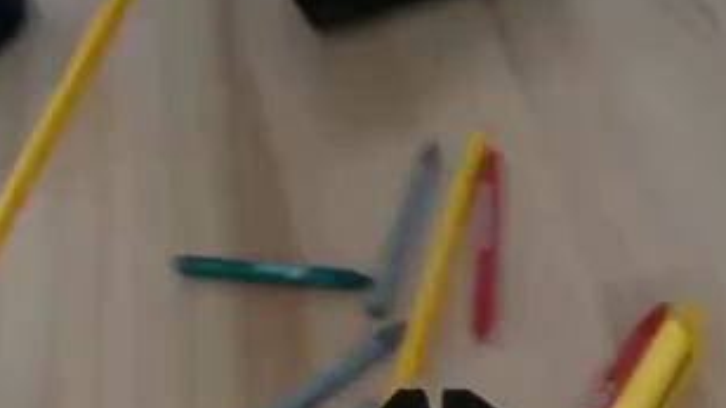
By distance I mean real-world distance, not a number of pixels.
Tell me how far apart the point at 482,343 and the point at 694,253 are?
0.087m

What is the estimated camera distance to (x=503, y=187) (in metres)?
0.322

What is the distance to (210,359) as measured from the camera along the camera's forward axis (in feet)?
0.986

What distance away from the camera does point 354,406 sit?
0.274 meters

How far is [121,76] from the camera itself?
427mm

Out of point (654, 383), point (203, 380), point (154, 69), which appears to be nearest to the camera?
point (654, 383)

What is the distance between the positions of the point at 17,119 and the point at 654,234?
1.092ft

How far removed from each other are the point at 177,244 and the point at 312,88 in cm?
10.4

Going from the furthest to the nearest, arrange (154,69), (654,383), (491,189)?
(154,69) → (491,189) → (654,383)

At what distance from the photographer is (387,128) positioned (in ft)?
1.174

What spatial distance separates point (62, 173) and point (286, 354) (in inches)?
6.72

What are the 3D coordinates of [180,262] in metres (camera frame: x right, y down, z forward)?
(-0.078, 0.026, 0.328)

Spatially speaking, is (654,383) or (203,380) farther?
(203,380)

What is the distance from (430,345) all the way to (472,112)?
0.120 meters

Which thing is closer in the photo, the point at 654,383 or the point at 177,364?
the point at 654,383

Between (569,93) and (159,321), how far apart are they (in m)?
0.204

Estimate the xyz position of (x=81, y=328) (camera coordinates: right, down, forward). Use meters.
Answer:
(-0.121, 0.054, 0.325)

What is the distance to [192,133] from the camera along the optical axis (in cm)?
38.6

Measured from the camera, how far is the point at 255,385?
0.946 feet

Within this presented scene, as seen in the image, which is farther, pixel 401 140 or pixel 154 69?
pixel 154 69

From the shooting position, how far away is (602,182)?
312mm

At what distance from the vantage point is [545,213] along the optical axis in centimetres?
30.8

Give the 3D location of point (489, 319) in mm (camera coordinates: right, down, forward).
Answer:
(47, 43, 280)
